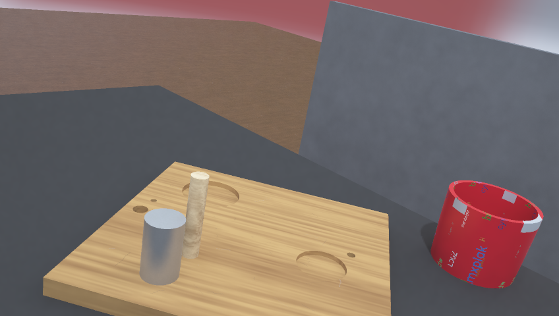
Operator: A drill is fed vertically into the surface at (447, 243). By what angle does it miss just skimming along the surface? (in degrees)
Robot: 3
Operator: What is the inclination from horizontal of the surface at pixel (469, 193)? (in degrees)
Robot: 89
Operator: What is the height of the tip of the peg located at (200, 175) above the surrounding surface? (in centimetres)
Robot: 5.1
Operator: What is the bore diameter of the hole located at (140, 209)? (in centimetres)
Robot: 1.0
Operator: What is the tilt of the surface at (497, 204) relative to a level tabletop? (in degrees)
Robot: 89
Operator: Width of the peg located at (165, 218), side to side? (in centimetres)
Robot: 2.1
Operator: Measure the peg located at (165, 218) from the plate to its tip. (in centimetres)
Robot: 3.4
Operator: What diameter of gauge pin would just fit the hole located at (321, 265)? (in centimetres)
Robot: 3.1
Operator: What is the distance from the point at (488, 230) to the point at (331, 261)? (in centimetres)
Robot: 10.2
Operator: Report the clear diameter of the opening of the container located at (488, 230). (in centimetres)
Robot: 5.6
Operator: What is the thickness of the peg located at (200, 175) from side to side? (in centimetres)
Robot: 1.0
